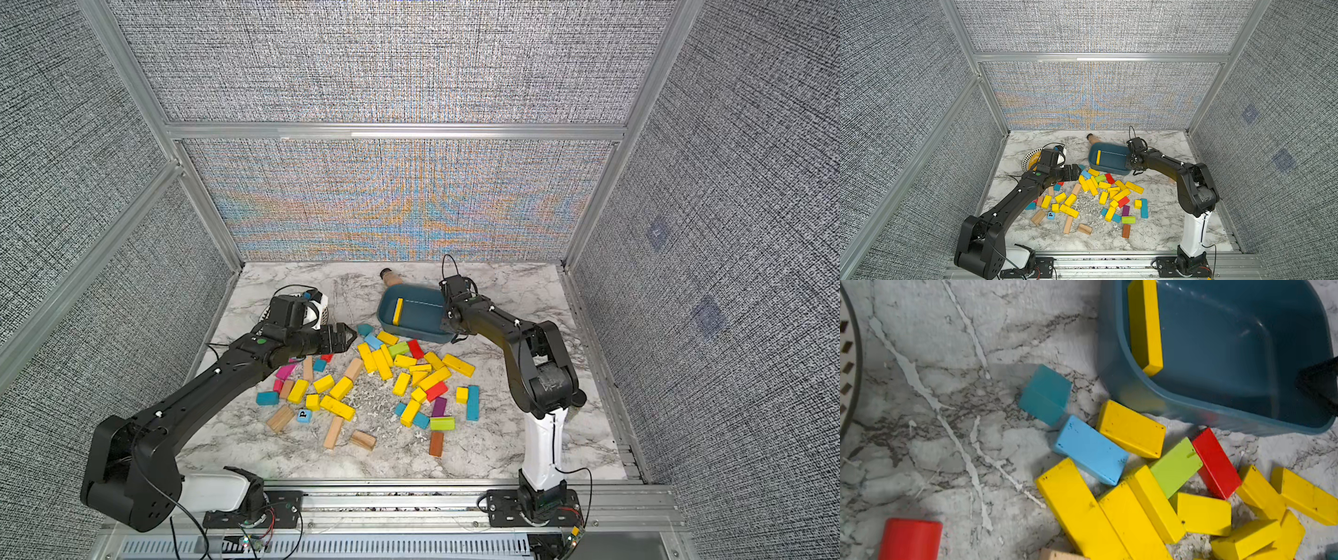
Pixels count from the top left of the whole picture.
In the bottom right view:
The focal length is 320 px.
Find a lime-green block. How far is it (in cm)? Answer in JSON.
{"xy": [1174, 468], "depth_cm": 27.1}
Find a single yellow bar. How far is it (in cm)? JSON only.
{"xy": [1146, 319], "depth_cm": 26.5}
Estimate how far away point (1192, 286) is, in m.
0.333
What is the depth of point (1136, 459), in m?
0.272
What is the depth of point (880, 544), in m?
0.188
